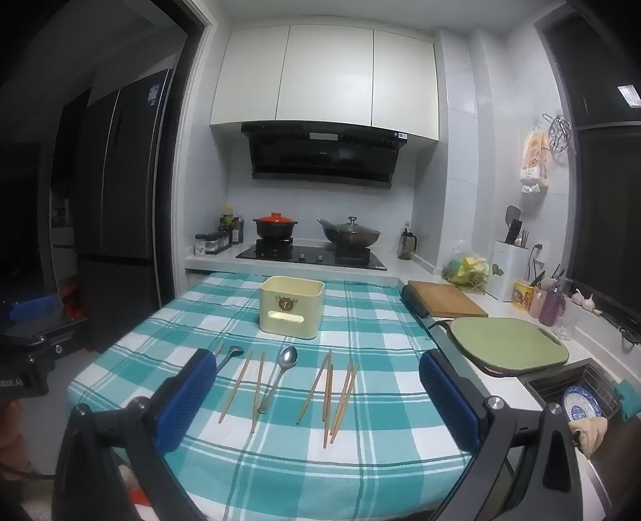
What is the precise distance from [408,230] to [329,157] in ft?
2.330

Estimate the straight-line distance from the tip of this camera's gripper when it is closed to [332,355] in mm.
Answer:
476

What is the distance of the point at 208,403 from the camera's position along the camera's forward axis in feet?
1.238

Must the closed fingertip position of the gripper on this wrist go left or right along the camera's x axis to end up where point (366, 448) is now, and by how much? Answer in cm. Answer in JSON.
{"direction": "right", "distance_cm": 7.9}

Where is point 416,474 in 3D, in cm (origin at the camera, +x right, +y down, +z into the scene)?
(14.9, 29.4, 25.5)

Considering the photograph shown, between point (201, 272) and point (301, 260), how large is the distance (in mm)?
510

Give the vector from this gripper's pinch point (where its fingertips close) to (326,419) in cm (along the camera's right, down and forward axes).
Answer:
(1.6, 21.1, 24.9)

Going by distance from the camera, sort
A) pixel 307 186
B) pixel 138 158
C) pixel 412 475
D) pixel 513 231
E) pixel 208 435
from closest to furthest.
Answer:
pixel 412 475 < pixel 208 435 < pixel 513 231 < pixel 138 158 < pixel 307 186

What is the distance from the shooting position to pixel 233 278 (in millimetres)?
1060

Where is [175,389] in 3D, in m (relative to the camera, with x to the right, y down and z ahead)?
(-0.052, 0.041, 0.073)

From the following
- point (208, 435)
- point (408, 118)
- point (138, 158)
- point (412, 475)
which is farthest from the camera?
point (408, 118)

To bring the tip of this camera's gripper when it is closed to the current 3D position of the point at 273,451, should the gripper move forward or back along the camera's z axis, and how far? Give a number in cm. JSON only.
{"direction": "forward", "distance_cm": 17.2}

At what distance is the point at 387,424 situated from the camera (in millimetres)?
368

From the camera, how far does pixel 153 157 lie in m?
0.907

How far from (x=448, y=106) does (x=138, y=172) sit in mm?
1631

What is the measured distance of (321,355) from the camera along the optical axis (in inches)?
22.61

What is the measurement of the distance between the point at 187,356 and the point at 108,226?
1.141 metres

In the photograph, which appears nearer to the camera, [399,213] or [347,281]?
[347,281]

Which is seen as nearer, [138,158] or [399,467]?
[399,467]

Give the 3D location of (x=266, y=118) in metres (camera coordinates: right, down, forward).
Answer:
(-0.263, -0.833, 1.083)

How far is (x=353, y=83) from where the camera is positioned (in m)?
1.003

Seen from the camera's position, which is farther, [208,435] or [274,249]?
[274,249]

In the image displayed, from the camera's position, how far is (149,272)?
1.068m

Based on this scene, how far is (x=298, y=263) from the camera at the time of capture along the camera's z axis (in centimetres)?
117.8

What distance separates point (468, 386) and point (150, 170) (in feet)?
4.409

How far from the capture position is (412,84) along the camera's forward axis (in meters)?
0.977

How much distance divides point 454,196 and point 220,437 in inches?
51.01
